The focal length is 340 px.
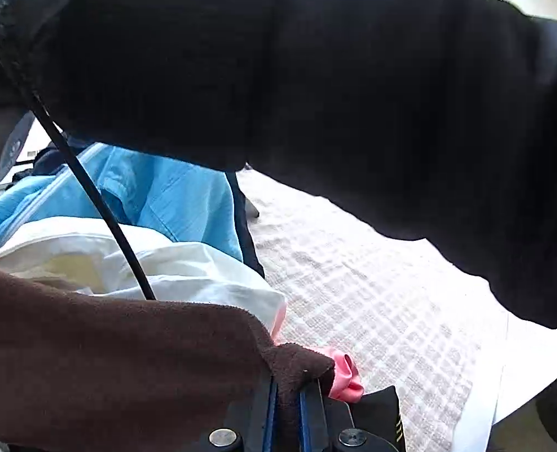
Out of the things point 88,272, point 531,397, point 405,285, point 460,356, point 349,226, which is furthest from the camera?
point 349,226

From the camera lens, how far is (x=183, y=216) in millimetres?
337

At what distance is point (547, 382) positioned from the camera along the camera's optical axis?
35.5cm

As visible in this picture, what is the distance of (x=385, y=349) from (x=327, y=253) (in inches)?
8.82

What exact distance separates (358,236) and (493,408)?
0.467 meters

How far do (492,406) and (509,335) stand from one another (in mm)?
306

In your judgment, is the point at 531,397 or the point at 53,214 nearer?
the point at 53,214

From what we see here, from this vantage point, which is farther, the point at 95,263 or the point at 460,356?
the point at 460,356

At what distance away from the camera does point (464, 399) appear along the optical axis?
41.7 centimetres

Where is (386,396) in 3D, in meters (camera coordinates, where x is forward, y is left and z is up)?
(0.254, -0.094, -0.146)

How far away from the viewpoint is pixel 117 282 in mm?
179

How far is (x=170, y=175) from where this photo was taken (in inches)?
13.96

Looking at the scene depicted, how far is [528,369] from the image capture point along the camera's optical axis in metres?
0.444

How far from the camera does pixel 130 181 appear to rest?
1.102 ft

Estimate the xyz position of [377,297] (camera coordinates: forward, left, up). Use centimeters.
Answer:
(56.5, -17.4, -12.3)

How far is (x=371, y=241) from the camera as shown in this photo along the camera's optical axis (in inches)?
29.77

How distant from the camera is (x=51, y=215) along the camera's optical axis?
0.847 ft

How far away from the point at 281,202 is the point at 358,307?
1.007 feet

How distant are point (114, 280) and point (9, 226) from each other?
0.504 ft

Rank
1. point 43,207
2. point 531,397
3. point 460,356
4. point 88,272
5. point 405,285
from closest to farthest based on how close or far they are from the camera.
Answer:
point 88,272 < point 43,207 < point 531,397 < point 460,356 < point 405,285

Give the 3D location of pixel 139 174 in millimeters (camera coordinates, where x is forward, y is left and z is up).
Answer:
(348, 152, 61)

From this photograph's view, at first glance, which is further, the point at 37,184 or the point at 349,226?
the point at 349,226

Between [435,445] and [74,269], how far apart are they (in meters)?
0.432
